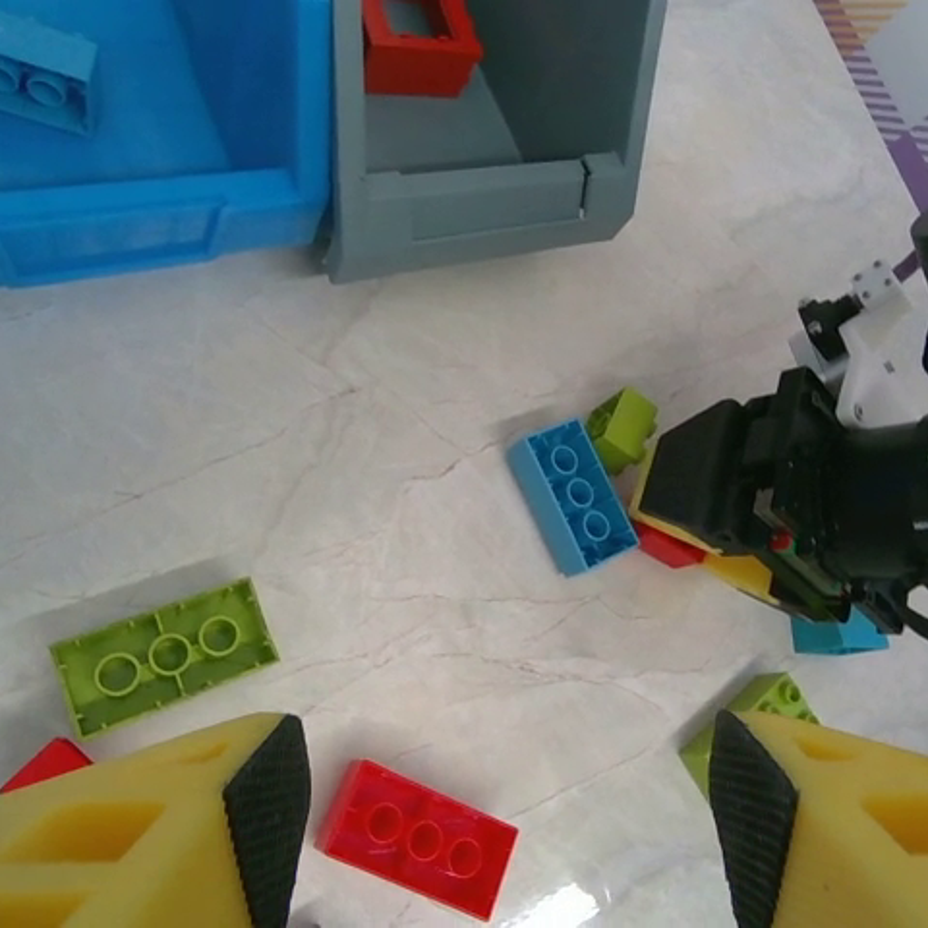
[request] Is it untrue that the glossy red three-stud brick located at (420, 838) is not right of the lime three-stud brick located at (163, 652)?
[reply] Yes.
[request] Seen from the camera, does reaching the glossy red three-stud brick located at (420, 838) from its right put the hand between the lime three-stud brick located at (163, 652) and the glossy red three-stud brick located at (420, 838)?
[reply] No.
